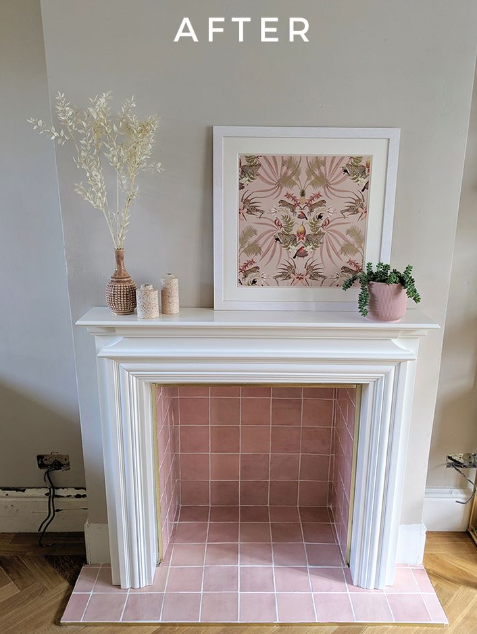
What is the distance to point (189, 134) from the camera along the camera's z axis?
174 centimetres

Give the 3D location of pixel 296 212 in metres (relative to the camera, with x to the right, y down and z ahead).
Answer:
(0.22, -0.39, 1.81)

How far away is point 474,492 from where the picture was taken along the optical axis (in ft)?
7.38

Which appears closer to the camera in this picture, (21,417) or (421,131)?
(421,131)

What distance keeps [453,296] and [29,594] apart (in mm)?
2160

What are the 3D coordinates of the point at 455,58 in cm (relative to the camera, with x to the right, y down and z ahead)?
(75, -90, 167)

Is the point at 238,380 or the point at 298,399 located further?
the point at 298,399

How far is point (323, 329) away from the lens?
1732mm

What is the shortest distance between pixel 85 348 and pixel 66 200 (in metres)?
0.57

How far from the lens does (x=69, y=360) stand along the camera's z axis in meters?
2.18

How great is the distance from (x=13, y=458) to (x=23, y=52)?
1760mm

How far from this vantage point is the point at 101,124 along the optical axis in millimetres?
1603

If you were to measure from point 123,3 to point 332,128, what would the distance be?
0.83m

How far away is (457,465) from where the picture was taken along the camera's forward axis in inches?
89.2

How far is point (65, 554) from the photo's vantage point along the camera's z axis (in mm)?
2170

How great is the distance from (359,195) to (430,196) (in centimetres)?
27

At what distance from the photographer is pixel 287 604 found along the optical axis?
6.17ft

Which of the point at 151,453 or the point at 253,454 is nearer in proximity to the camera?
the point at 151,453

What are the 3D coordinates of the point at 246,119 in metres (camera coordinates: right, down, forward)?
(0.03, -0.71, 1.73)

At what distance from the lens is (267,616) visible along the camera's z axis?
183cm

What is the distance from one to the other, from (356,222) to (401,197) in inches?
7.4
